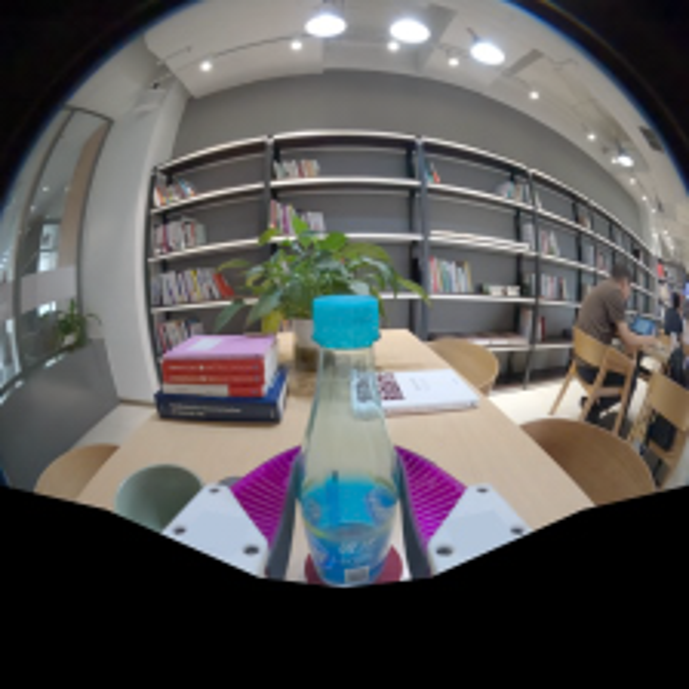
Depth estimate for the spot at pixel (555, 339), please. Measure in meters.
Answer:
roughly 2.091 m
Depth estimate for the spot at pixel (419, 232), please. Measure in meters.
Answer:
roughly 1.930 m
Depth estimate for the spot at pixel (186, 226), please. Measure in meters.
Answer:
roughly 1.670 m
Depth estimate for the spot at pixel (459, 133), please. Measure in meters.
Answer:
roughly 1.718 m
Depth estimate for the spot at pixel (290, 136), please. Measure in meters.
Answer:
roughly 1.459 m
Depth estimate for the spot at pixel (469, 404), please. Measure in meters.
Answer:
roughly 0.456 m
